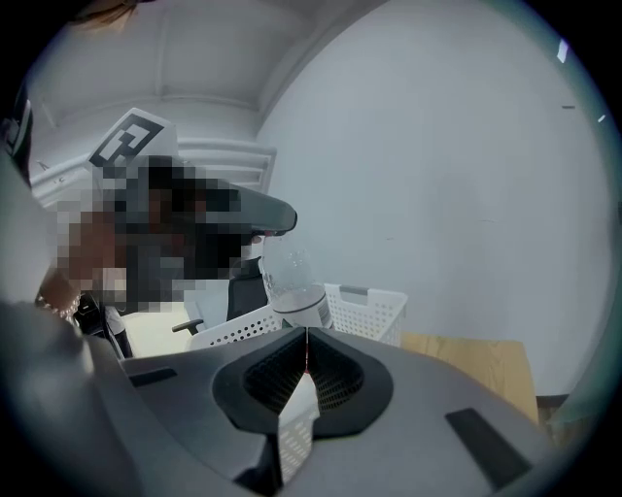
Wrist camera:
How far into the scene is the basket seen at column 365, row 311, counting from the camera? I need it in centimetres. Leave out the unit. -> 30.2
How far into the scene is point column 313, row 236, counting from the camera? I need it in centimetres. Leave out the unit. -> 107.8
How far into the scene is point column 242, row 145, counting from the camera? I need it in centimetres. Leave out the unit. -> 98.3
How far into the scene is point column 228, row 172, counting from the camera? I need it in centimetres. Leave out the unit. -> 125.3
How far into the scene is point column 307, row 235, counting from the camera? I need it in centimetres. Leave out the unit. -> 112.3
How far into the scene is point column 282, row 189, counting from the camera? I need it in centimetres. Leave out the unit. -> 124.4
